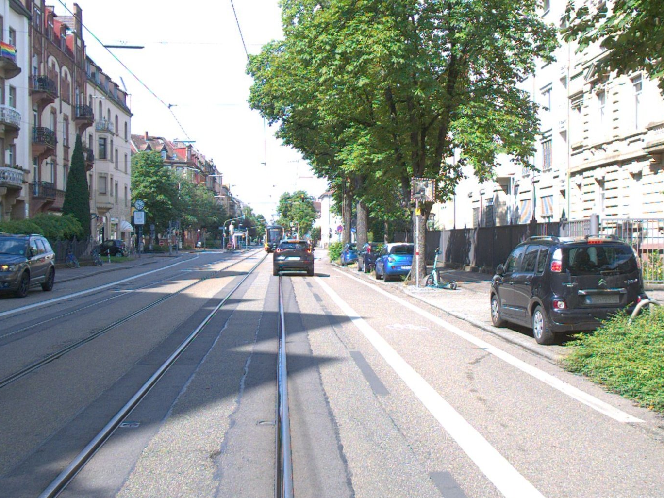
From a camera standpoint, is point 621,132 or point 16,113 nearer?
point 621,132

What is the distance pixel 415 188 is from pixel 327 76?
4.45 metres

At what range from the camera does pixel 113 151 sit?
246ft

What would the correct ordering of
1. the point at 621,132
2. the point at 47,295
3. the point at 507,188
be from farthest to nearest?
the point at 507,188 > the point at 621,132 > the point at 47,295

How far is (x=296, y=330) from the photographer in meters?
13.4

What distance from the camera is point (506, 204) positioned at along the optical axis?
53.4 metres

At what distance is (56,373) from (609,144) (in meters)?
30.9

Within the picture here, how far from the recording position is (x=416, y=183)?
25.7 m

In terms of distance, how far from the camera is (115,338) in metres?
12.5

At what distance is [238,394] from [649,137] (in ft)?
89.6

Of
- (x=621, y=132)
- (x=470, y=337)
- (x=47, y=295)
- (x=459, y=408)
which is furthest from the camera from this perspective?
(x=621, y=132)

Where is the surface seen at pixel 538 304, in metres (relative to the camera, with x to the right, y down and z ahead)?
(3.25, 0.83, 12.42)

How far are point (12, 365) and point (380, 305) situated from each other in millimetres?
11169

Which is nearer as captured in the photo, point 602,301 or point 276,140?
point 602,301

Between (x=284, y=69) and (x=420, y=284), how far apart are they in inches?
374

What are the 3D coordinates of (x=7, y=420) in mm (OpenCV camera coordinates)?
(-2812, 1413, 6755)

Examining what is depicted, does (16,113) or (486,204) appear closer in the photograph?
(16,113)

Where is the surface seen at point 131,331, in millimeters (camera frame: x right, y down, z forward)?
(-3436, 1341, 13388)

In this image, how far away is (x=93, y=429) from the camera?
6.53m

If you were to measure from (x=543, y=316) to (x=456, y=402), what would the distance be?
16.8ft

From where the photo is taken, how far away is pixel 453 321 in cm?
1609

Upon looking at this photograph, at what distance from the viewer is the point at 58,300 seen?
68.4ft

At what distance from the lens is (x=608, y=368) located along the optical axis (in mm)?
9449
